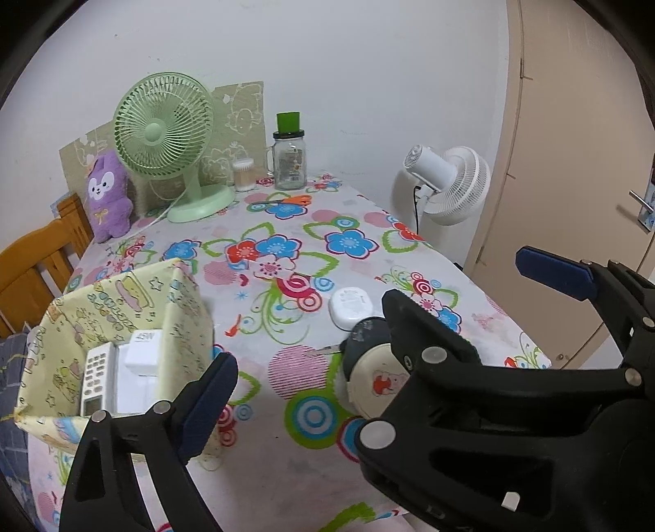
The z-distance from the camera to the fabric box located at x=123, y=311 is one hundred ninety-six millimetres.
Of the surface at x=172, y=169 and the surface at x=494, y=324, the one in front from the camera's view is the surface at x=494, y=324.
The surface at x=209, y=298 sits two hundred ninety-seven millimetres from the camera.
